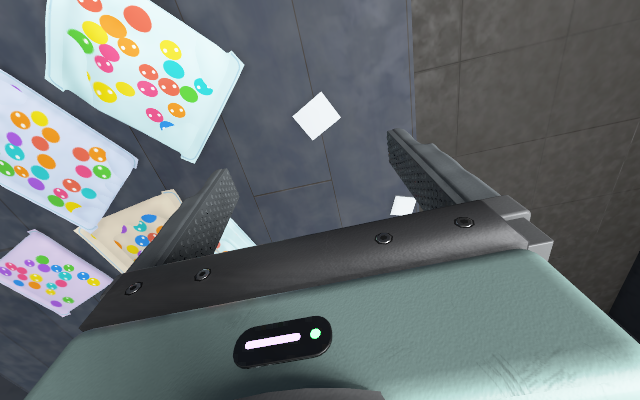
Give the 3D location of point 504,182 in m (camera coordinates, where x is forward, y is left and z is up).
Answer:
(1.306, -0.916, 0.087)

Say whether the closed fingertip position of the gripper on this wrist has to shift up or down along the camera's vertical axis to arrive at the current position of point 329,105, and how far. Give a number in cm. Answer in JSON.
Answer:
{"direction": "up", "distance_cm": 9.5}

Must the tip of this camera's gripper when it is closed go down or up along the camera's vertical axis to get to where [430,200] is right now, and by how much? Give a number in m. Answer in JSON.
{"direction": "down", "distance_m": 0.024}

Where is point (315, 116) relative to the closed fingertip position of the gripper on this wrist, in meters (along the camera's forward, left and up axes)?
(0.154, -0.002, 0.083)

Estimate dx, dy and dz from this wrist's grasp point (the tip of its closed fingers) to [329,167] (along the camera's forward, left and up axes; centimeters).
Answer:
(19.3, -2.1, 2.2)

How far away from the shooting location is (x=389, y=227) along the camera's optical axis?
0.072m

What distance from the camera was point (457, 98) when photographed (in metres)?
1.102

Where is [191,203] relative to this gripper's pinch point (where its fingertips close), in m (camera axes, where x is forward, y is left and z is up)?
(-0.042, 0.062, -0.026)

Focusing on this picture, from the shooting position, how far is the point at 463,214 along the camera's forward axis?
2.76 inches

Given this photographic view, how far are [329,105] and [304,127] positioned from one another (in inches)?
1.66

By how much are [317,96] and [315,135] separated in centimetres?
4.9

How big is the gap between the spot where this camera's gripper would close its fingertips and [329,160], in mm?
191

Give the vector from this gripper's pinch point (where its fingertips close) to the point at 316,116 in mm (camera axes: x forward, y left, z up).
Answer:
(154, -3, 83)

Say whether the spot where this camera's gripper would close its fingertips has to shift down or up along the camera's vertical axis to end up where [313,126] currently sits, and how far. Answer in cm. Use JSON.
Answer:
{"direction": "up", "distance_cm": 7.2}

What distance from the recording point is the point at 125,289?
75 millimetres

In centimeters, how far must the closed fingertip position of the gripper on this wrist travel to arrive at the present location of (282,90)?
18.3

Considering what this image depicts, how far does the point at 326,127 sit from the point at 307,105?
0.121ft

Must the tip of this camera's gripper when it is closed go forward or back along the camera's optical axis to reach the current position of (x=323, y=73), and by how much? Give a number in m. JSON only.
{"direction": "forward", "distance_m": 0.132}

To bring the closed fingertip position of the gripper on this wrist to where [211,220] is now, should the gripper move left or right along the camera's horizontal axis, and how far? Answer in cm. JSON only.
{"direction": "left", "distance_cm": 5.2}

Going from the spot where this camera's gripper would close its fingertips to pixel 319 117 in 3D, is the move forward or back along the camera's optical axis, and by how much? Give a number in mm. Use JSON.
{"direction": "forward", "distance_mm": 155}
